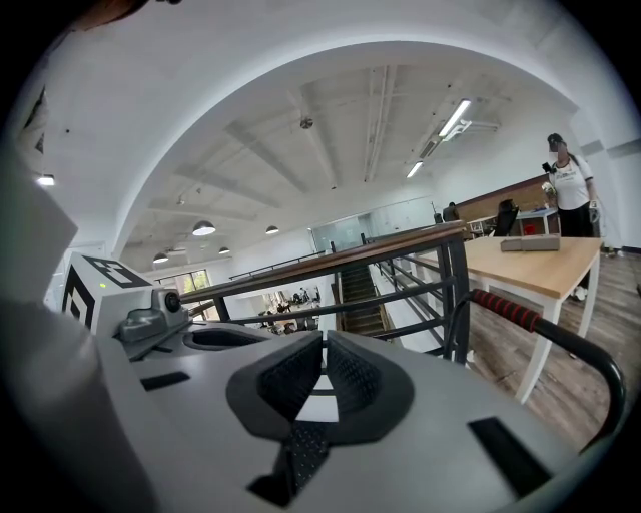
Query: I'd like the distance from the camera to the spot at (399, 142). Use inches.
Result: 135.4
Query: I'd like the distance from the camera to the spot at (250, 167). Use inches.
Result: 144.3
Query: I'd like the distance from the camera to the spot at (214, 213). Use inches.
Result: 194.4
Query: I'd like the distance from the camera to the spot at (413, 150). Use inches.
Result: 153.6
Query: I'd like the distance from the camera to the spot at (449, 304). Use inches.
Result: 25.3
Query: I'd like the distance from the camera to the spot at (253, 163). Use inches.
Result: 139.2
